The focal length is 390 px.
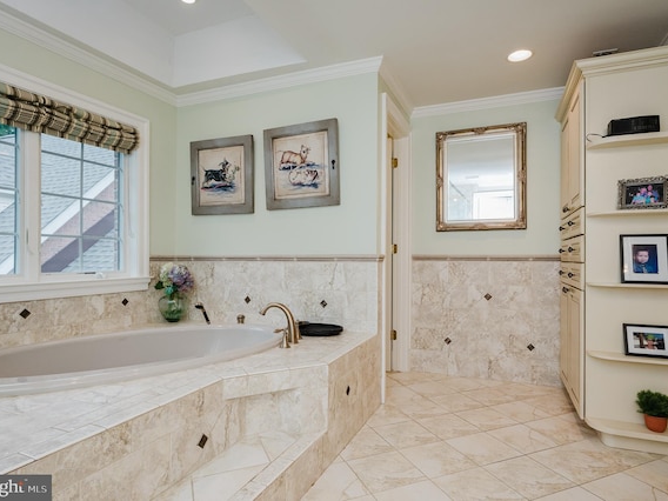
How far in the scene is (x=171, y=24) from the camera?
2.84m

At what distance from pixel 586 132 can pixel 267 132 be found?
2.08 m

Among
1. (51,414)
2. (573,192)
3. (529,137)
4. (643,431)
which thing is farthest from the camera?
(529,137)

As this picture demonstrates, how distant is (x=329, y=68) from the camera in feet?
8.84

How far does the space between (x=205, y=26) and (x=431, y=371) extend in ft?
10.8

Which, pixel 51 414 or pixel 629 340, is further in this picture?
pixel 629 340

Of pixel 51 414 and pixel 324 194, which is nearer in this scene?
pixel 51 414

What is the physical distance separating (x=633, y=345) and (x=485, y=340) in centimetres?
123

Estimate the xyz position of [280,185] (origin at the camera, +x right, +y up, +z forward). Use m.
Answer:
(-0.39, 0.49, 2.89)

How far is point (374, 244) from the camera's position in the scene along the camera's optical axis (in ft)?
8.60

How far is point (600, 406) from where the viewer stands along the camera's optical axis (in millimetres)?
2108

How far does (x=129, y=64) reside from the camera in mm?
2682

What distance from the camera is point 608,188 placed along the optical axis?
2.09m

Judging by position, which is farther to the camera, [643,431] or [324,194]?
[324,194]

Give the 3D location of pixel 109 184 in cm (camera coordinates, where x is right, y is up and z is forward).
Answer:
(-161, 48, 284)

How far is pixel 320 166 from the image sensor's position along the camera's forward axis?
2.74m

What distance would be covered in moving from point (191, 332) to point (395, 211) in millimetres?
1955

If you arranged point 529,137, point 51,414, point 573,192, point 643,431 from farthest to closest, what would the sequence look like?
point 529,137 > point 573,192 > point 643,431 > point 51,414

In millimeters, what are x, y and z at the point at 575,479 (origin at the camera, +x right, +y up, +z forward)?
(1112, -1051, 1735)

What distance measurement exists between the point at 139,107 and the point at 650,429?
12.5 ft

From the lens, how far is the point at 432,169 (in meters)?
3.39

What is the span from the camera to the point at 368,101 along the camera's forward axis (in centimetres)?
263

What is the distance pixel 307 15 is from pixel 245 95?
3.42ft
